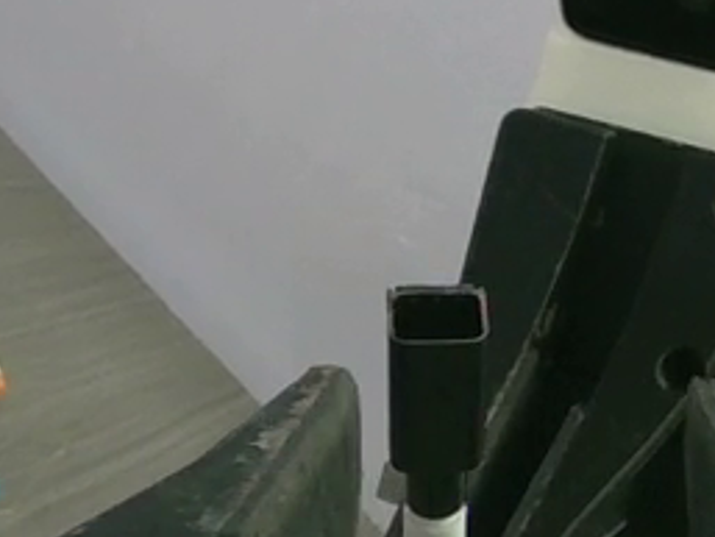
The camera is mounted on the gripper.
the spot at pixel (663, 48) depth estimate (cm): 24.2
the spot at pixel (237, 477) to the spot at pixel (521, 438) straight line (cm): 11.8
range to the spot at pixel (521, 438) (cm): 21.9
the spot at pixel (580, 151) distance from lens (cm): 22.8
